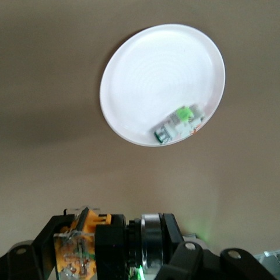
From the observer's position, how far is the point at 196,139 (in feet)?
1.360

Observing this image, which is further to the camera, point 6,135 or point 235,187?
point 235,187

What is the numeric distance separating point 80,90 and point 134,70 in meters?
0.083

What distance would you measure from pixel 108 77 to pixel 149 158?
173 mm

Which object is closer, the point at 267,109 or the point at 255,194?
the point at 267,109

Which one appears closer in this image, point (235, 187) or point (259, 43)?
point (259, 43)

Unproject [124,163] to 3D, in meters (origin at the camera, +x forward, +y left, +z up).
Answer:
(0.416, 0.029, -0.044)

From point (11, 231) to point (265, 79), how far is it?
0.567 meters

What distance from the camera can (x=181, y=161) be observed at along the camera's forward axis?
0.439 m

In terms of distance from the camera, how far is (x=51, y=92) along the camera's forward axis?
1.037 feet

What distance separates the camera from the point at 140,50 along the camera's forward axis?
0.304 metres

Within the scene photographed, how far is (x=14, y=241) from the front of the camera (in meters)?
0.483

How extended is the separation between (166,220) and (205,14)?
27.4 cm

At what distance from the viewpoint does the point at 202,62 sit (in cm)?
33.0

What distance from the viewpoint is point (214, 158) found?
1.474ft

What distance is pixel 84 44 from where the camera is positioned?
0.290 m

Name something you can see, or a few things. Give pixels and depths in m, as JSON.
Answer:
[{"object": "orange switch", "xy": [92, 244], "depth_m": 0.125}, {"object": "plate", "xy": [155, 76], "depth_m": 0.330}]

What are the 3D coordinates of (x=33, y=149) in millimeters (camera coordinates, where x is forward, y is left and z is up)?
(363, 175, -15)
